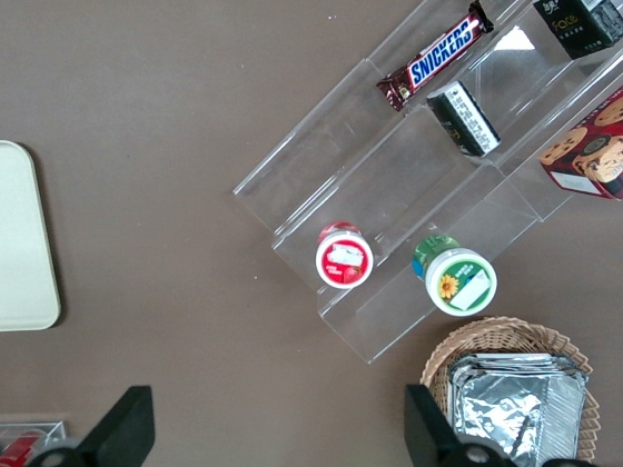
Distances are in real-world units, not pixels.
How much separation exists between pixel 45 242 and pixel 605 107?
0.68 metres

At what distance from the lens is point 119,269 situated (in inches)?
23.37

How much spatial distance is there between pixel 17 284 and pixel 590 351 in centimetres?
82.0

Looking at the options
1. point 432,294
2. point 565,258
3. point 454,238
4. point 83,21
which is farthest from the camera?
point 565,258

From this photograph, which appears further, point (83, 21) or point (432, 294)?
point (83, 21)

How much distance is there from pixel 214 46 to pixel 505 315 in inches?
20.79

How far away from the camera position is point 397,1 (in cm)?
52.1

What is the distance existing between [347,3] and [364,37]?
44 millimetres

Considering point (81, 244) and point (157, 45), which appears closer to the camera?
point (157, 45)

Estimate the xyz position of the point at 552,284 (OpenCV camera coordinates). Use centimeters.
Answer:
(33.1, 7.0, 58.7)

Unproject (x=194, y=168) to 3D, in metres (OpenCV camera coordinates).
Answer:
(-0.155, -0.086, 0.565)

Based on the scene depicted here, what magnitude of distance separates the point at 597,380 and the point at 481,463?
0.67 m

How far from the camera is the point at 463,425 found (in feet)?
1.83

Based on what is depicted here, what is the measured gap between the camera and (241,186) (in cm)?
56.8

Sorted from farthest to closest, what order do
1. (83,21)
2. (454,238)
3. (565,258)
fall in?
(565,258) → (83,21) → (454,238)

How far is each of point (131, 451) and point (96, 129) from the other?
532 millimetres

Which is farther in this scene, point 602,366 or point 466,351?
point 602,366

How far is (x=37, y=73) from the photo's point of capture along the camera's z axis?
1.787 ft

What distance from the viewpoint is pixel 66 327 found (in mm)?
612

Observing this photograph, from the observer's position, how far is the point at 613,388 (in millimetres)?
615

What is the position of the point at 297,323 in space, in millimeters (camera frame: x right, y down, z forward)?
(-20, 127, 605)

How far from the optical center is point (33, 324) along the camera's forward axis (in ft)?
2.00

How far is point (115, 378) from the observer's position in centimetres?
62.6
